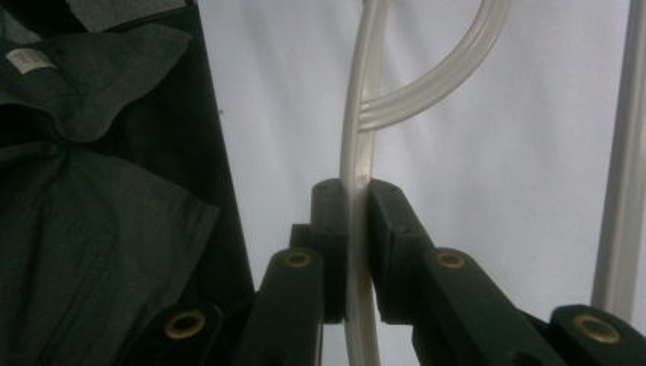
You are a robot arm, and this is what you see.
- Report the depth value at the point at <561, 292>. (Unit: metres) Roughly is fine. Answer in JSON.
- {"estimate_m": 0.17}
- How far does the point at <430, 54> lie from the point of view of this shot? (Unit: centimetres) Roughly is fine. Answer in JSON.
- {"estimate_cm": 21}
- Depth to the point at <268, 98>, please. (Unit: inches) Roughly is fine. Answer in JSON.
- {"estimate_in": 8}
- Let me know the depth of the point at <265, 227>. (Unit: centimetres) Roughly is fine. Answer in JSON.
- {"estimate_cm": 20}
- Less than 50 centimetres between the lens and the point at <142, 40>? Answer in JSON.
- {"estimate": true}
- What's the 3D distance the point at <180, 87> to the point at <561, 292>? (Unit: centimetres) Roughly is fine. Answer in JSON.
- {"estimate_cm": 32}
